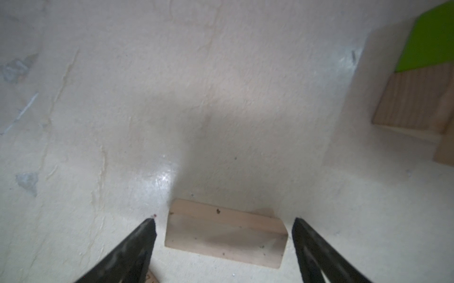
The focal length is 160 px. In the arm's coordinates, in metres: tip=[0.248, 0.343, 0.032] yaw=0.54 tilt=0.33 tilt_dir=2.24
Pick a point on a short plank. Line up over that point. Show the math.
Short plank: at (222, 241)
Where the gripper would land: (222, 229)
Offset right in the image ≈ 0.000 m
Offset up in the image ≈ -0.008 m
Image right, in the arm's axes = (cos(yaw), sin(yaw)) = (cos(0.54), sin(0.54)) = (0.858, 0.514)
Image up, in the arm's axes = (-sin(yaw), cos(yaw)) = (-0.514, 0.858)
Move = offset right * image right + offset up * image up = 0.000 * (0.858, 0.514) + (-0.008) * (-0.514, 0.858) = (0.004, -0.007) m
Goal = tip + move = (0.248, 0.343) + (0.004, -0.007) = (0.252, 0.336) m
Distance to move = sqrt(0.004^2 + (-0.007)^2) = 0.008 m
Already lined up (within 0.02 m)? 0.008 < 0.02, so yes
